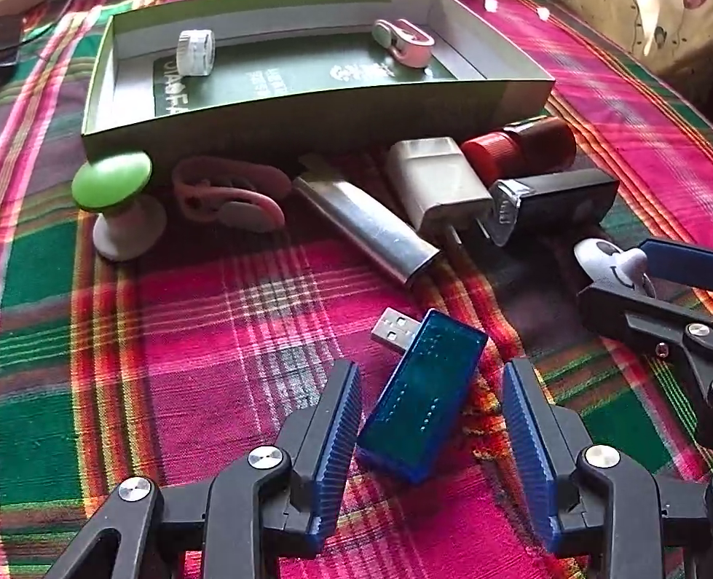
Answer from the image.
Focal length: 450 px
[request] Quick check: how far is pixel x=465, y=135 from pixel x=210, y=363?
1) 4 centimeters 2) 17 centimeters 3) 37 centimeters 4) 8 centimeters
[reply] 2
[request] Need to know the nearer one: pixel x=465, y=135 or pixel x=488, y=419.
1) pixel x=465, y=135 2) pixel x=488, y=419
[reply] 2
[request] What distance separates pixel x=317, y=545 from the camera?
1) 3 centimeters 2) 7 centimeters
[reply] 2
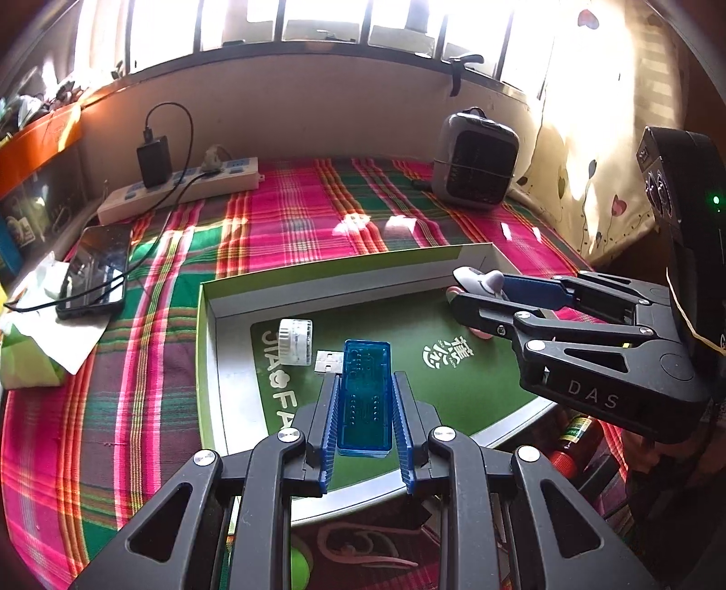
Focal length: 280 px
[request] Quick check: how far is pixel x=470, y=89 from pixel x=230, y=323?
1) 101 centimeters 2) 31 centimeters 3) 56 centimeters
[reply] 3
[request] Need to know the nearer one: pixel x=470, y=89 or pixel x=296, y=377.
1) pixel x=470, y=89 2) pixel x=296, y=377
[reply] 2
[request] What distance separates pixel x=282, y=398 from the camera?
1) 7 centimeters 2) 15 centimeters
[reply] 2
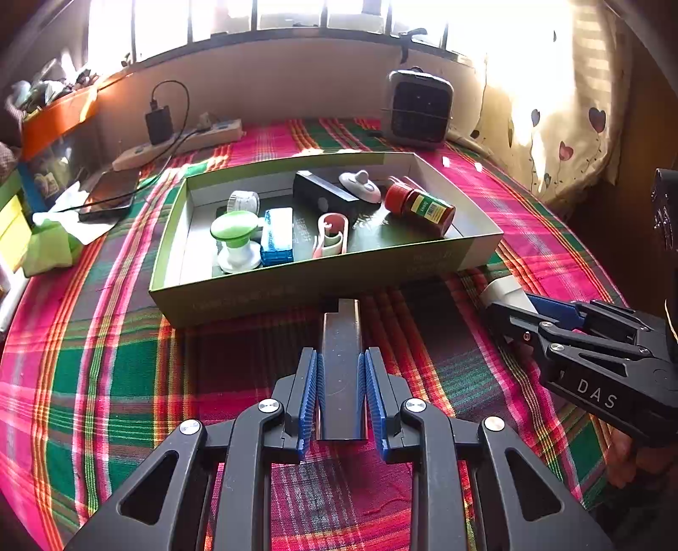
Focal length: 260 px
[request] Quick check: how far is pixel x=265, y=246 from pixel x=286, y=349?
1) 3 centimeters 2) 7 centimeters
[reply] 2
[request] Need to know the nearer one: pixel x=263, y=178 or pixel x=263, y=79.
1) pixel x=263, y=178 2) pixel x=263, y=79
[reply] 1
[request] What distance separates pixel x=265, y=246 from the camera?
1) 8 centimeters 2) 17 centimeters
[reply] 2
